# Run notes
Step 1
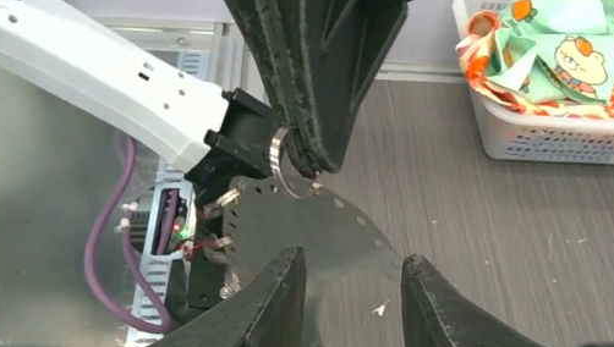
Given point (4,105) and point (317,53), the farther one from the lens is point (4,105).
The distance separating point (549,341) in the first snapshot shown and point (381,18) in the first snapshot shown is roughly 0.412 metres.
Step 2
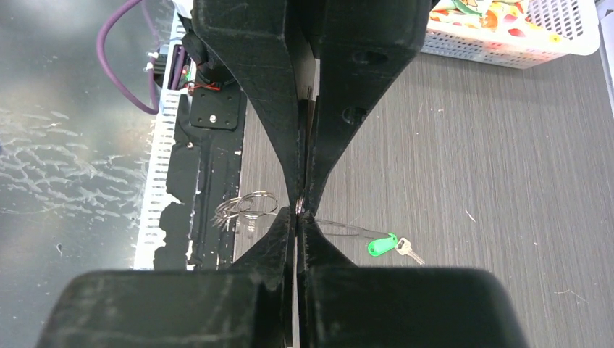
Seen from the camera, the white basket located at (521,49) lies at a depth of 0.516 metres.
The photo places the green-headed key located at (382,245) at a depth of 0.472 metres.
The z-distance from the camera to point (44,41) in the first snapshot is 0.378 metres.
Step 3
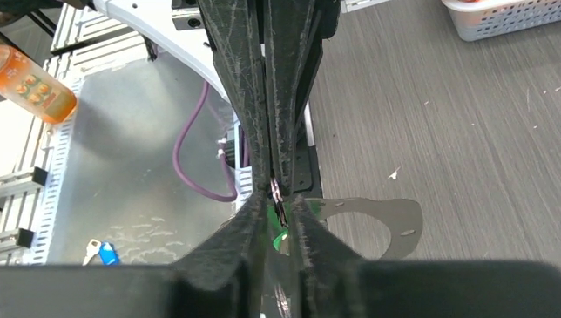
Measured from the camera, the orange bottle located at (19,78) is 0.639 metres away.
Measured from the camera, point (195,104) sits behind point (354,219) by 0.169 metres.
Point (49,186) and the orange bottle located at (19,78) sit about 0.193 metres from each other.
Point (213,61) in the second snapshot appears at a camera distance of 0.382 metres.
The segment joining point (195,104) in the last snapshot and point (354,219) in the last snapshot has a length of 0.349 metres.
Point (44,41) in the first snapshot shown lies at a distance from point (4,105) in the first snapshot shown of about 0.305 metres.
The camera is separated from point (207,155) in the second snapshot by 0.461 metres.
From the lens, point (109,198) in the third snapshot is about 0.633 metres away.
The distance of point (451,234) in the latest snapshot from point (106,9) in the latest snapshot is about 0.476 metres.
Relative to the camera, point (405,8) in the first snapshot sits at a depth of 0.203 metres.
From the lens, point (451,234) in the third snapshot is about 0.455 metres away.
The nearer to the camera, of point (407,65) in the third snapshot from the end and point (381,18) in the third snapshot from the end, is point (381,18) in the third snapshot from the end.
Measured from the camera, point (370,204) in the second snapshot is 0.486 metres away.
